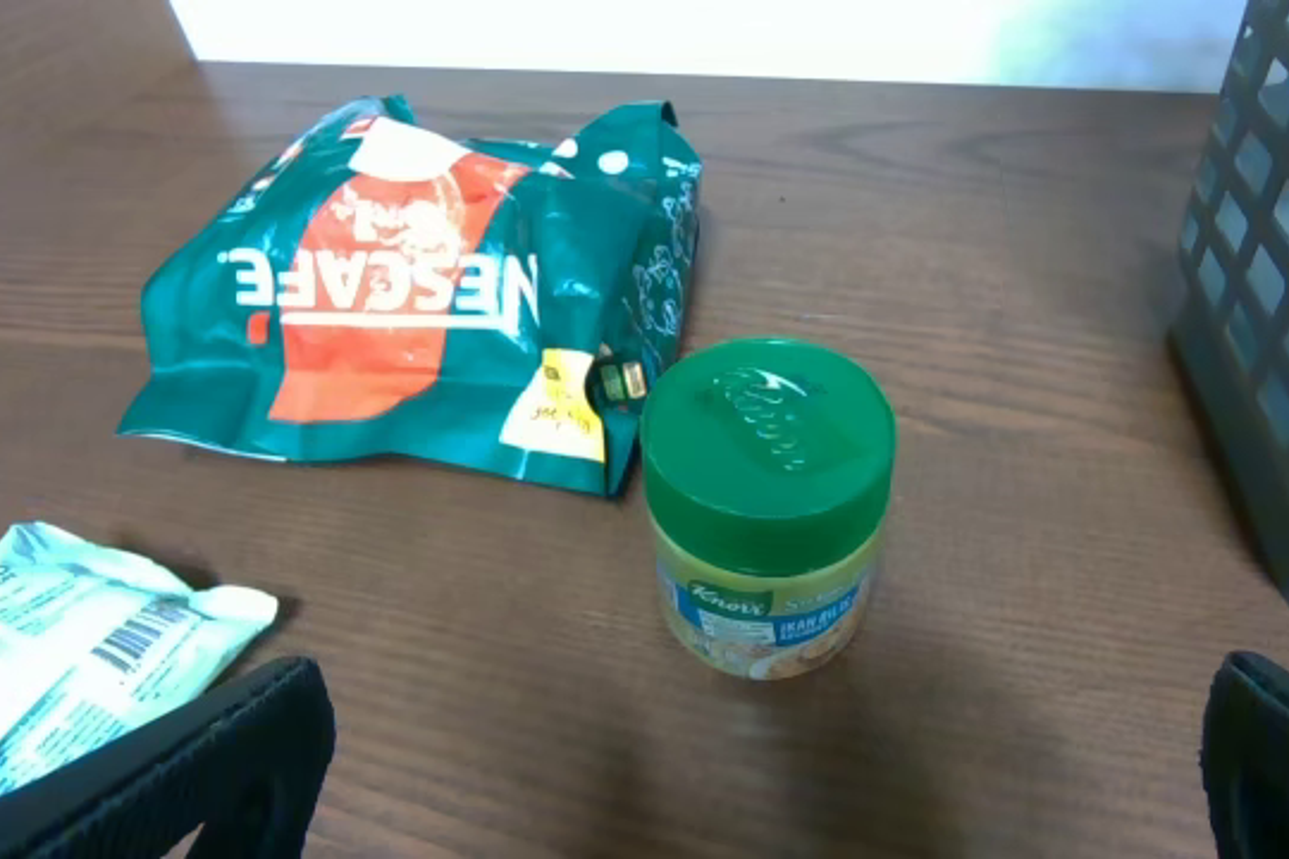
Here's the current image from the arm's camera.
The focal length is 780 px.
> Figure out the length of the green packet. Measure in centimetres. Digits only.
19.8
> Edge to edge, how wide is the green packet (centimetres)? Digits only.
12.3
> Let's figure out how wide the green-lidded jar is. Measure in centimetres. Digits only.
5.9
> So how long's the green-lidded jar (centimetres)? Digits only.
9.9
> If I drew a straight line from the green packet at (416, 306) to the green-lidded jar at (767, 418), how long would it be (centimetres)? Digits only.
16.0
> Which sits further from the lens, the green-lidded jar or the green packet?
green packet
